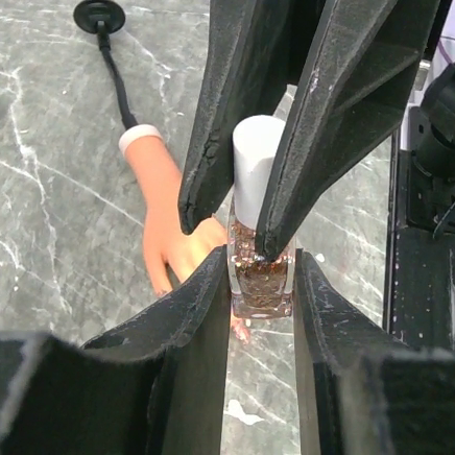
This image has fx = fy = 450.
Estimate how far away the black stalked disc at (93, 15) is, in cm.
58.2
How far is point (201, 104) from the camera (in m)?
0.11
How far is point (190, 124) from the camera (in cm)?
57.7
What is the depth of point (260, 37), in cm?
12.0
